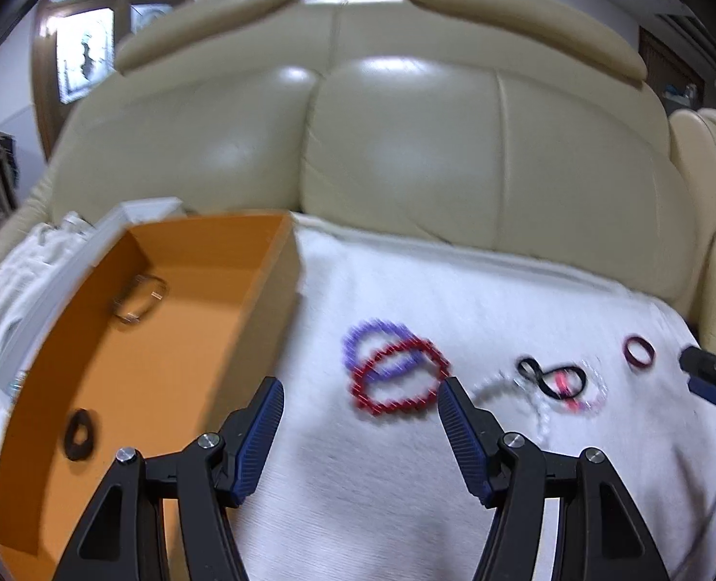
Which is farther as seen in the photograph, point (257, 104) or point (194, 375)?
point (257, 104)

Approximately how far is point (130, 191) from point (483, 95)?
533 mm

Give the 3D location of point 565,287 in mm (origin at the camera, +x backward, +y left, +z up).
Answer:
(-282, -239, 6)

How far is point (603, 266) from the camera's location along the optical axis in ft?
0.945

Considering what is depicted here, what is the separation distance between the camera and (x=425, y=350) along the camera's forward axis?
0.663ft

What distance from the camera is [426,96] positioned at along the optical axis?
29.8 centimetres

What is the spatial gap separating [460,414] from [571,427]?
0.497ft

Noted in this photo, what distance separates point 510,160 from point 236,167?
1.123 feet

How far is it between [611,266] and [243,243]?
0.436m

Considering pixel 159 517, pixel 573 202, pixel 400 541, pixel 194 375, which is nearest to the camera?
pixel 159 517

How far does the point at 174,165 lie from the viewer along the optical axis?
0.352m

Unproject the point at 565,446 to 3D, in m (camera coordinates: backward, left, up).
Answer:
(-0.148, -0.145, -0.107)

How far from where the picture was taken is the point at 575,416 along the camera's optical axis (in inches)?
6.47

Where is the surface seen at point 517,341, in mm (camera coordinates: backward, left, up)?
(-221, -134, -41)

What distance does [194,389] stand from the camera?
7.09 inches

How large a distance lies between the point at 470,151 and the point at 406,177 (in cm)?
8.0

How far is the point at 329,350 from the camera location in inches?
8.43

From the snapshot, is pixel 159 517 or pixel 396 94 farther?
pixel 396 94

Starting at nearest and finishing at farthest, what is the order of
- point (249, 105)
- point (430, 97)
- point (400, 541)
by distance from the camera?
point (400, 541)
point (430, 97)
point (249, 105)

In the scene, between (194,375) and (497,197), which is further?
(497,197)

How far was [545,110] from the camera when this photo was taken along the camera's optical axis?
0.871 feet

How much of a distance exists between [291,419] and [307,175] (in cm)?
29.9

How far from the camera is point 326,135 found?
342mm
